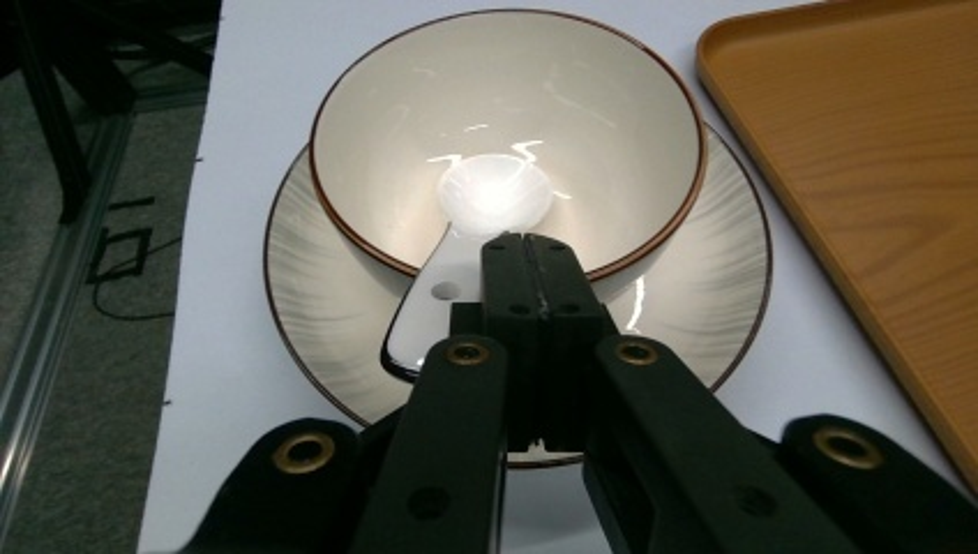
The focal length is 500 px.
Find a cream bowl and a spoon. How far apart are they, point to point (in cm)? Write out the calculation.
Cream bowl: at (524, 84), depth ≈ 18.4 cm
Spoon: at (494, 188), depth ≈ 19.9 cm
Difference in the image plane ≈ 3.7 cm
Depth difference = 19.9 - 18.4 = 1.5 cm
Straight-line distance = sqrt(difference in the image plane^2 + depth difference^2) = sqrt(3.7^2 + 1.5^2) = 4.0 cm
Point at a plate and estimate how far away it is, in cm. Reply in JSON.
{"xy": [688, 298], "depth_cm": 18.1}
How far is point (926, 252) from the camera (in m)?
0.197
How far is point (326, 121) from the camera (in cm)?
15.4
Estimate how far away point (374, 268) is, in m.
0.134
